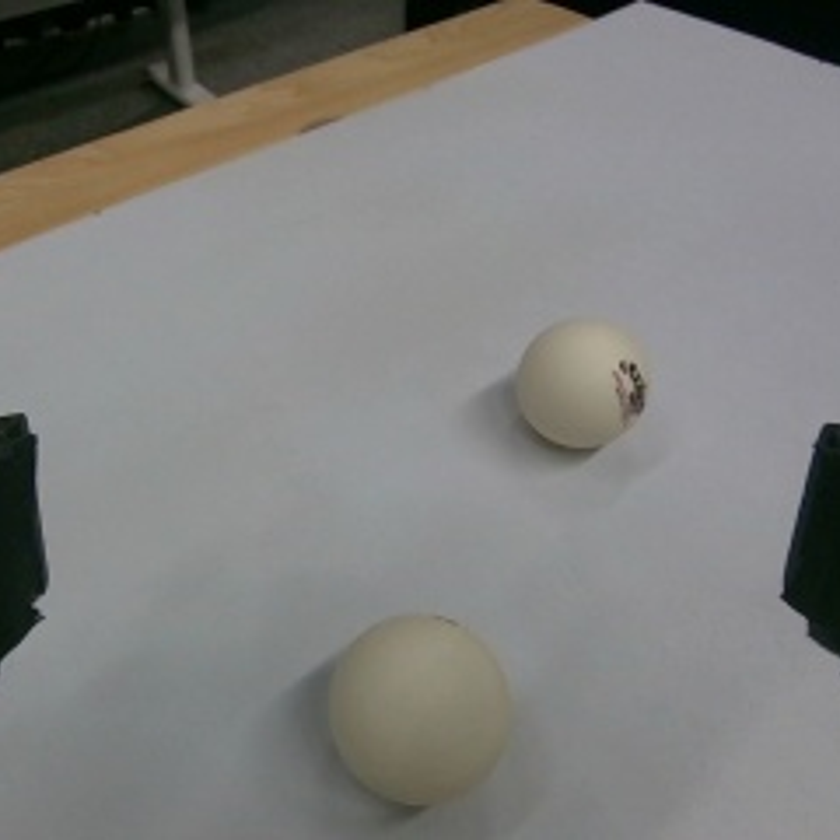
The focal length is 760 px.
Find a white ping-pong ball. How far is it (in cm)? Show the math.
Location: (418, 691)
Edges: (330, 710), (509, 710)
Size in pixels = 509 - 330 = 179 px
Actual size ≈ 3.8 cm
Distance = focal length × actual size / size in pixels = 760 × 3.8 / 179 = 16.1 cm
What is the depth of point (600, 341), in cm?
22.3
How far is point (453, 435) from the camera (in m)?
0.249
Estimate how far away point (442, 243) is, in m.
0.320
